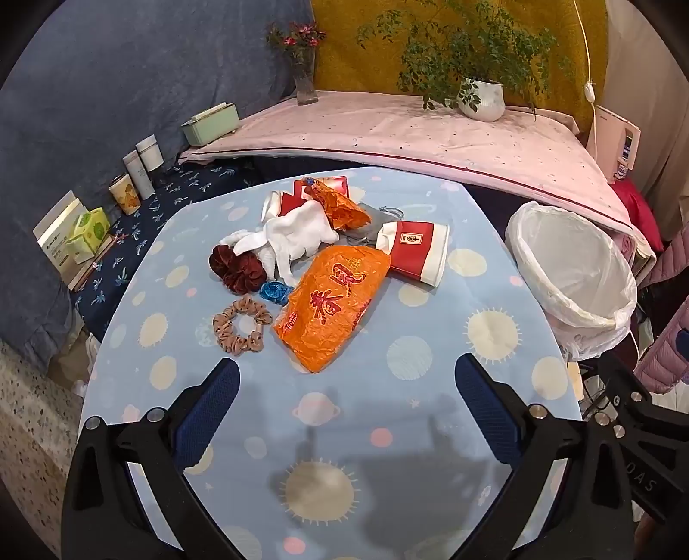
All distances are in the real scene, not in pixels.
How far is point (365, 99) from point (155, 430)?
45.47 inches

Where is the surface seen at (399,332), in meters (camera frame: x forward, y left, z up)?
(0.269, -0.056, -0.055)

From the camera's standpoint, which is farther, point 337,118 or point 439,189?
point 337,118

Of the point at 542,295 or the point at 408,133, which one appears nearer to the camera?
the point at 542,295

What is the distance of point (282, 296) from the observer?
30.7 centimetres

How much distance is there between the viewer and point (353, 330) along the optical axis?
0.277 meters

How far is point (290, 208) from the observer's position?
1.174ft

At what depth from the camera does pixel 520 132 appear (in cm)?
57.5

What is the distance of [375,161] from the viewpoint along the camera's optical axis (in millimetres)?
513

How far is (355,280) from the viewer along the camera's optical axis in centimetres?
27.2

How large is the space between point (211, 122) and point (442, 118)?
0.761 meters

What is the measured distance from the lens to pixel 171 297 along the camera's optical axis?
35.3 centimetres

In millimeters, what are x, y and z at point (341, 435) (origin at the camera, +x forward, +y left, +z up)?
(207, 4, -139)

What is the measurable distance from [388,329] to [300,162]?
0.537 meters

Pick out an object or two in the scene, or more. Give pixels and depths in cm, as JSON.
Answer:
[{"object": "large orange wrapper", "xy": [333, 302], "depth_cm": 26.3}, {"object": "tan scrunchie", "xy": [241, 323], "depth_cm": 30.3}, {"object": "blue patterned table", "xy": [352, 431], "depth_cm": 20.8}, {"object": "small blue wrapper", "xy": [273, 292], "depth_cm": 31.0}, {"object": "dark red scrunchie", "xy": [234, 267], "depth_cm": 30.1}]

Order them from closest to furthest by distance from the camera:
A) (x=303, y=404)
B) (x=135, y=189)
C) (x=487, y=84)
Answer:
(x=303, y=404) → (x=487, y=84) → (x=135, y=189)

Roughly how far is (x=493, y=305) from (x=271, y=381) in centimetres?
25.8

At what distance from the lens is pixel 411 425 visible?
205 mm
